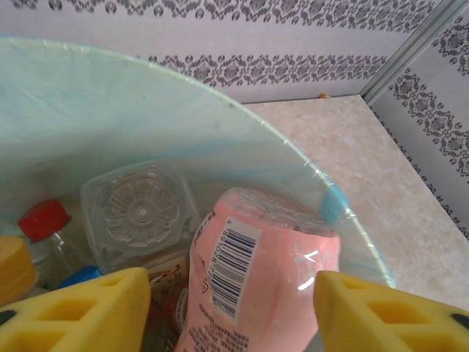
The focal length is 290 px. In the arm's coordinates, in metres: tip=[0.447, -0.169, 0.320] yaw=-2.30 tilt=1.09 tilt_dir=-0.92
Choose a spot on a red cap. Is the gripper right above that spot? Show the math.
Red cap: at (42, 220)
Where the gripper would land: (141, 348)
Gap right in the image ≈ -0.099 m
Gap up in the image ≈ 0.069 m
Image right, in the arm's axes = (cos(yaw), sin(yaw)) = (cos(-2.30), sin(-2.30)) = (-0.666, -0.746)
Image up, in the arm's axes = (-sin(yaw), cos(yaw)) = (0.746, -0.666)
Move = gap right · image right + gap up · image up = -0.099 · (-0.666, -0.746) + 0.069 · (0.746, -0.666) = (0.117, 0.028) m
Target = tip + move = (0.447, -0.169) + (0.117, 0.028) = (0.564, -0.141) m
Length of the move = √(0.117² + 0.028²) = 0.120 m
Lined up (within 0.02 m)? 0.120 ≥ 0.02, so no
